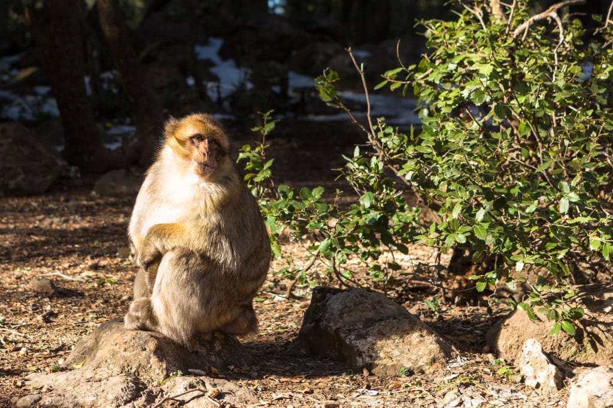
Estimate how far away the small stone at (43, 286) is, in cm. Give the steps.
Edges: (28, 283), (56, 290)
True span ≈ 23.0 cm
Span in pixels = √((56 − 28)² + (290 − 283)²) = 29 px
Focal length ≈ 690 px
Distance from the camera = focal length × true span / span in pixels = 690 × 23.0 / 29 = 547.2 cm
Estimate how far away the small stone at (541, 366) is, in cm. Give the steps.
Edges: (524, 342), (560, 389)
True span ≈ 33.7 cm
Span in pixels = √((560 − 524)² + (389 − 342)²) = 59 px
Distance from the camera = focal length × true span / span in pixels = 690 × 33.7 / 59 = 394.1 cm
